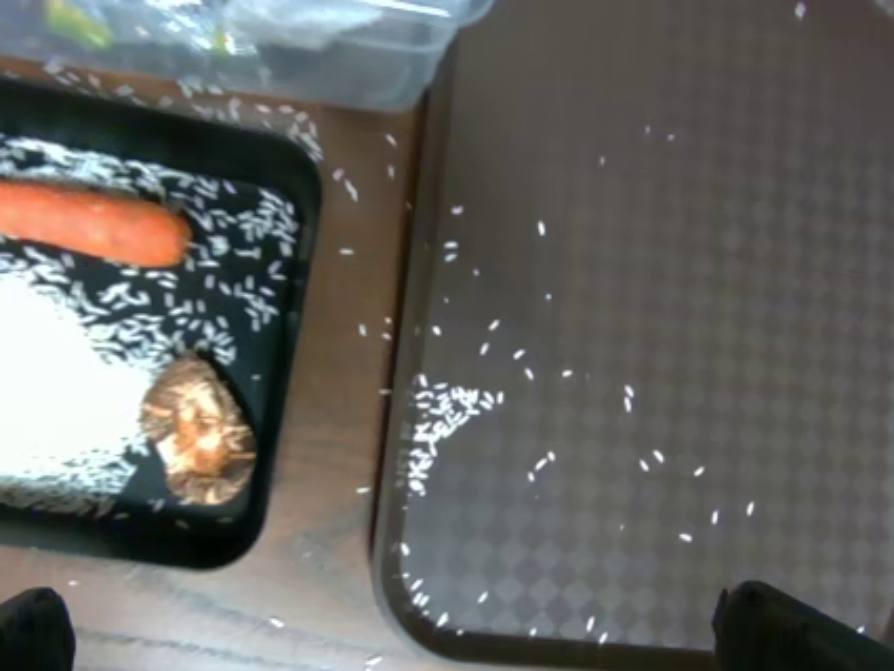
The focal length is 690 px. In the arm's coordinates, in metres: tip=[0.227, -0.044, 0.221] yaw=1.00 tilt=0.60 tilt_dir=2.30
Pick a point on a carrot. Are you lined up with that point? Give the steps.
Carrot: pixel (123, 230)
Going straight down, the gripper lands at: (306, 507)
Error right in the image ≈ -0.082 m
Error up in the image ≈ 0.118 m
Image right, in the arm's axes = (cos(yaw), sin(yaw)) = (cos(1.00), sin(1.00)) = (0.540, 0.841)
Image up, in the arm's axes = (-sin(yaw), cos(yaw)) = (-0.841, 0.540)
Move = error right * image right + error up * image up = -0.082 * (0.540, 0.841) + 0.118 * (-0.841, 0.540) = (-0.144, -0.005) m
Goal = tip + move = (0.227, -0.044) + (-0.144, -0.005) = (0.083, -0.049) m
Length of the move = sqrt((-0.144)^2 + (-0.005)^2) = 0.144 m
Lined up (within 0.02 m)? 0.144 >= 0.02, so no
